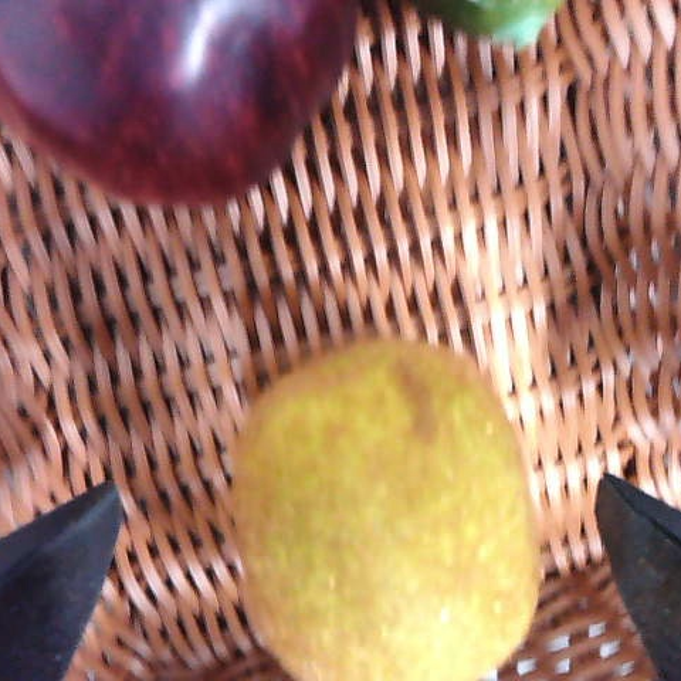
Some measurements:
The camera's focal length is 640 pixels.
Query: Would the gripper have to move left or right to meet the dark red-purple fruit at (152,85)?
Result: Left for the dark red-purple fruit at (152,85).
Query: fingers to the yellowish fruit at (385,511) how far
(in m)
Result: 0.017 m from the fingertips.
